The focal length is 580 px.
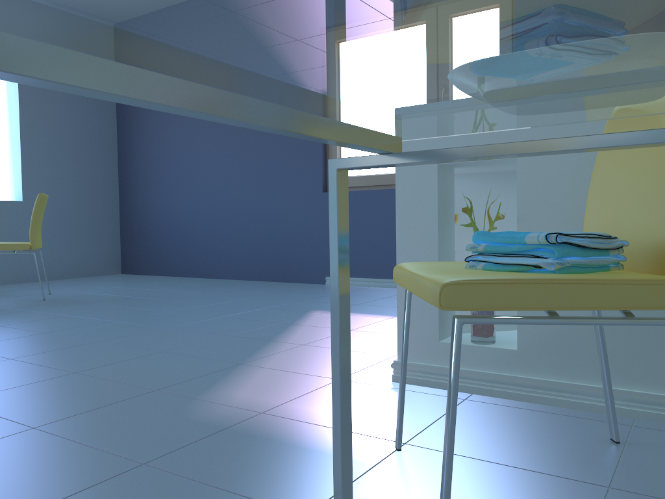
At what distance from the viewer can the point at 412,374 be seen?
1.64 meters

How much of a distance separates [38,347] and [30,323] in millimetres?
677

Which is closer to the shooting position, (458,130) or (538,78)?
(538,78)

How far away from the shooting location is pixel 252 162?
4818 mm

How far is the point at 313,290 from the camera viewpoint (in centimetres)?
406

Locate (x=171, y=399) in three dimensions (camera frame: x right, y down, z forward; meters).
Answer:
(-0.43, 0.40, 1.54)

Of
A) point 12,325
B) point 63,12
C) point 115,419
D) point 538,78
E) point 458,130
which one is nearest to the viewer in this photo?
point 63,12

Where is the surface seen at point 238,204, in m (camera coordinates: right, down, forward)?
(-0.81, -0.39, 4.93)

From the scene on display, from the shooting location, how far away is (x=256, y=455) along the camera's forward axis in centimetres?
115

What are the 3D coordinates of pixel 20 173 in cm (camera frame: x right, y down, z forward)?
(-270, -66, 499)

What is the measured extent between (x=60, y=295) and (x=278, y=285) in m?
1.55

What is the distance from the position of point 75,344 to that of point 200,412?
113cm

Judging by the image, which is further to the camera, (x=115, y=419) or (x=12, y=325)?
(x=12, y=325)

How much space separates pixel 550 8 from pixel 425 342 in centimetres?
137

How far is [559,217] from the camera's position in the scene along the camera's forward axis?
55.7 inches

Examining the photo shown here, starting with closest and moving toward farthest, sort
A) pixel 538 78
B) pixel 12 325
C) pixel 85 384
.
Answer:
pixel 538 78, pixel 85 384, pixel 12 325

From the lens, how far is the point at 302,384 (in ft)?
5.47

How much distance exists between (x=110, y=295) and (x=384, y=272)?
6.35 ft

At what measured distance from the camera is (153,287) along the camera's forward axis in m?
4.46

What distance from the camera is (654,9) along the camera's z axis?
13.0 inches

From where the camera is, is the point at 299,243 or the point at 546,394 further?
the point at 299,243

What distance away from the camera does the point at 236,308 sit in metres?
3.25

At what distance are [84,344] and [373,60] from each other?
2.20 metres
